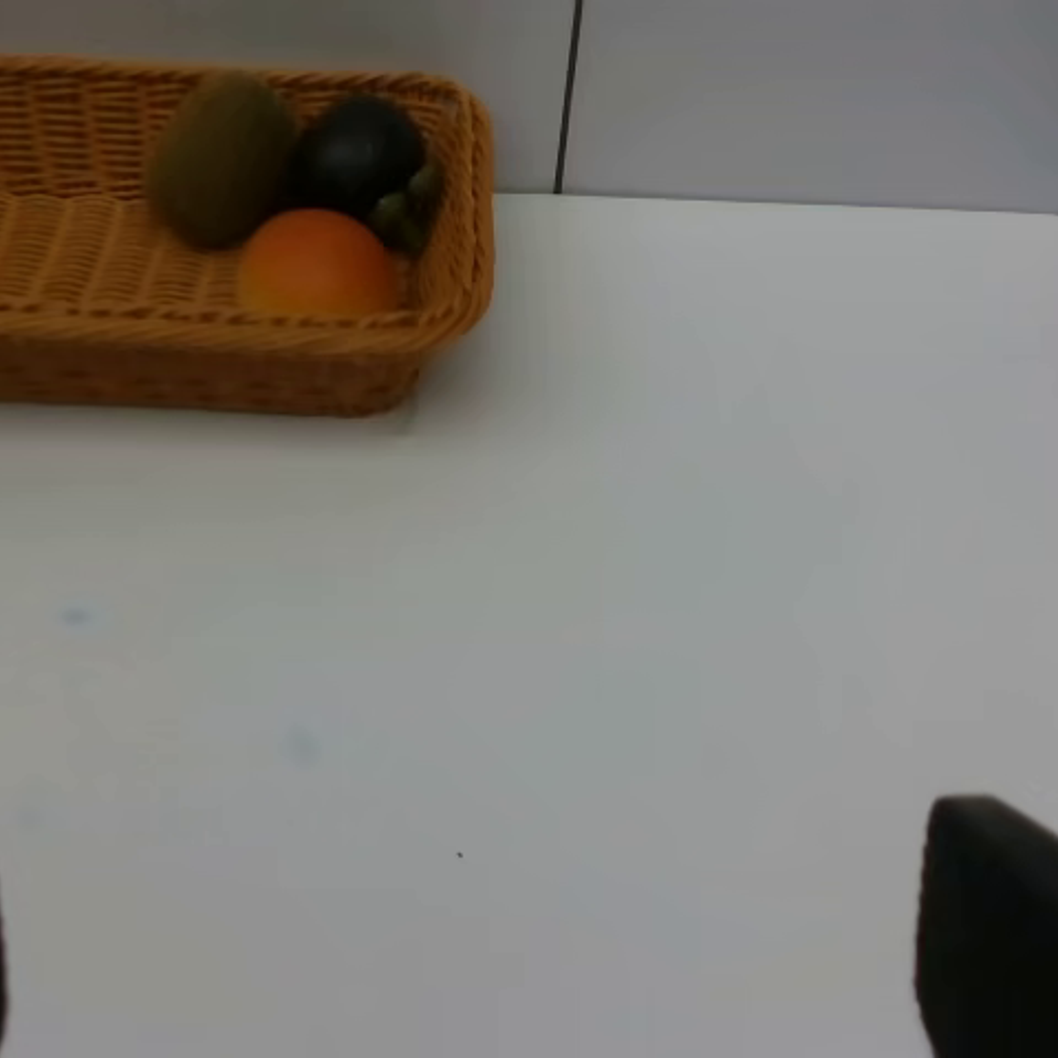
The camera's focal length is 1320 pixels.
To tow the kiwi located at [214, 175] toward the nearer side edge of the picture, do you pull it right?
Answer:
no
If you faced the camera, which of your ears, right or left, would be nearer to the kiwi?
Answer:
right
